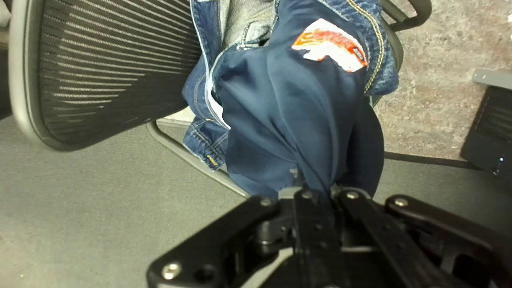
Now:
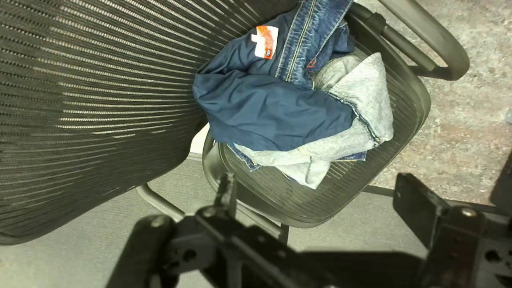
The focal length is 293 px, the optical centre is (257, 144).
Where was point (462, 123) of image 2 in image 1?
[434, 84]
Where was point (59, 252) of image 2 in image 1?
[60, 226]
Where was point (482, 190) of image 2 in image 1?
[453, 146]
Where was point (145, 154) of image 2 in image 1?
[159, 90]
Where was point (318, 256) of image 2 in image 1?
on the gripper
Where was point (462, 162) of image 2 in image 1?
[435, 121]
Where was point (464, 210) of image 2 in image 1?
on the gripper
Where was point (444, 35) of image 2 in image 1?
out of view
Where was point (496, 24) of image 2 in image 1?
out of view
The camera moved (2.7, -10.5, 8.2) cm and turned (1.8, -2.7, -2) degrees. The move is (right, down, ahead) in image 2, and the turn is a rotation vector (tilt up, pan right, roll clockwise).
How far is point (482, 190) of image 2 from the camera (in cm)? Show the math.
In image 1: (453, 146)
Lens distortion: small
Without the rotation = (453, 146) rotated by (-1.8, 2.7, 2) degrees = (474, 163)
Shift in y = 163 − 190 = -27 px
Pixels from centre = 163 − 144 = 19 px
Depth = (focal length × move down − pixels from centre × move ahead) / shift = (293 × (-10.5) − 19 × 8.2) / (-27) = (-3076.5 − 155.8) / (-27) = -3232.3 / (-27) = 119.7 cm
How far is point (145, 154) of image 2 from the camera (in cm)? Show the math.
In image 1: (159, 90)
Lens distortion: small
Without the rotation = (159, 90) rotated by (-1.8, 2.7, 2) degrees = (176, 97)
Shift in y = 97 − 154 = -57 px
Pixels from centre = 97 − 144 = -47 px
Depth = (focal length × move down − pixels from centre × move ahead) / shift = (293 × (-10.5) − (-47) × 8.2) / (-57) = (-3076.5 − (-385.4)) / (-57) = -2691.1 / (-57) = 47.2 cm
